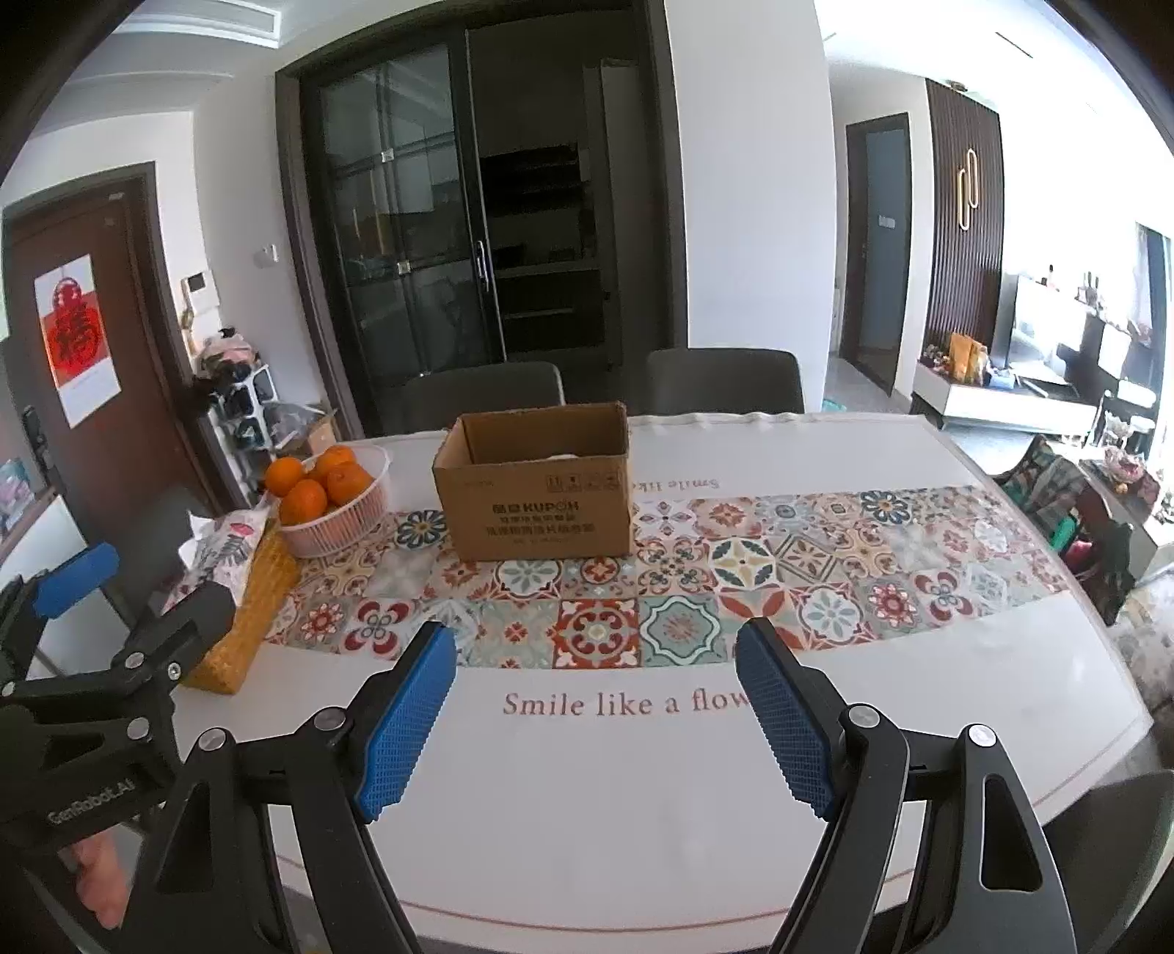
Q: Quick one: the brown cardboard box @ (511, 501) narrower than 130 mm?
A: No
Q: where is the brown cardboard box @ (511, 501) relative to the patterned tile-print cloth @ (878, 564) in camera left/right, up/down, forward/back terms?
A: 478 mm to the left / 84 mm up / 10 mm forward
